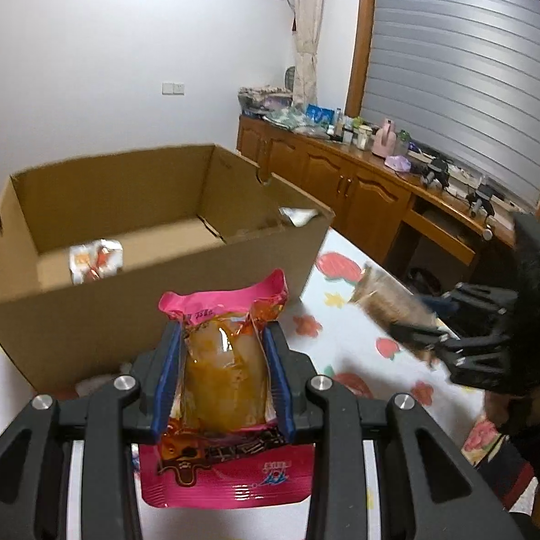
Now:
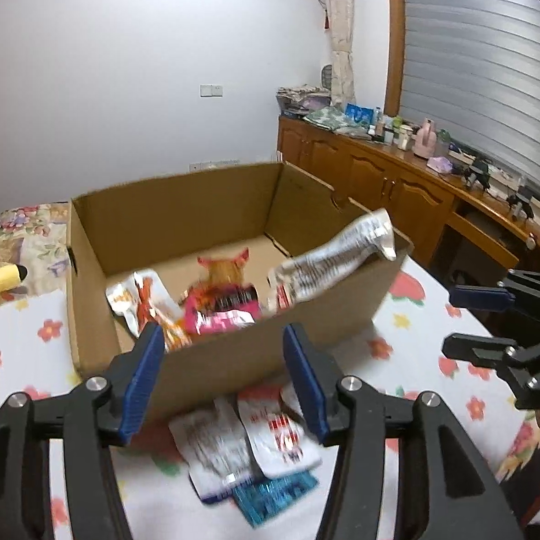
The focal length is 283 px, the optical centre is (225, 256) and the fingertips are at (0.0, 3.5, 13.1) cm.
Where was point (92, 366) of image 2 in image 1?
out of view
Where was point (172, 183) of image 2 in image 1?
[104, 161]
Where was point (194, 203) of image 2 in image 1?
[124, 182]
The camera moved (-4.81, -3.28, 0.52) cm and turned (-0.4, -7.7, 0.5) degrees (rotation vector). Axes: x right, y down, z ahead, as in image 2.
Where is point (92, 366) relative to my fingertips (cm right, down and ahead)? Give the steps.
Match in image 1: out of view, so can't triangulate
Depth by eye ~ 13.4 cm
Right of the camera ~ -7.3 cm
Down from the camera ~ 6.0 cm
Offset = (right, down, depth) - fingertips = (-7.3, 6.0, 13.4) - (0.0, 3.5, 13.1) = (-7.3, 2.5, 0.3) cm
Is that point where the fingertips would close? no
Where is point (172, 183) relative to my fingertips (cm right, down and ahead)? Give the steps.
Match in image 1: (104, 161)
Lens distortion: too large to triangulate
Depth by eye ~ 34.4 cm
Right of the camera ~ -6.7 cm
Down from the camera ~ -9.2 cm
Offset = (right, down, depth) - fingertips = (-6.7, -9.2, 34.4) - (0.0, 3.5, 13.1) = (-6.7, -12.7, 21.3) cm
Is that point where the fingertips would close? no
